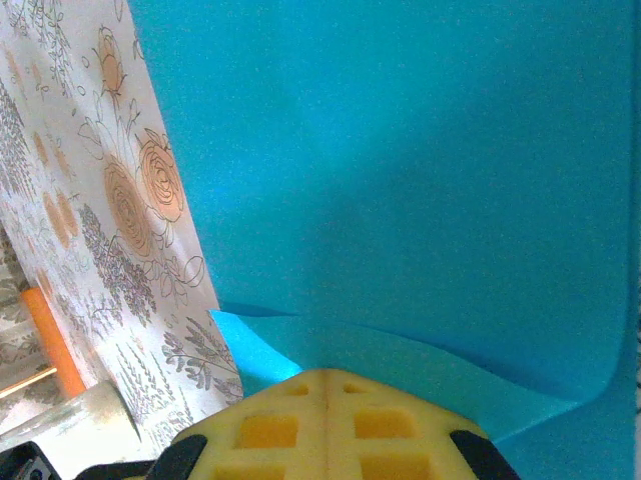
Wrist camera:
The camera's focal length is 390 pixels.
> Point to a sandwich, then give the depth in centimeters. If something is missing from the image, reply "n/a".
n/a
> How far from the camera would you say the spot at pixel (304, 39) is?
6.6 centimetres
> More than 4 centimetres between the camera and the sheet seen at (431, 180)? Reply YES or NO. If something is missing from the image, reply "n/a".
YES
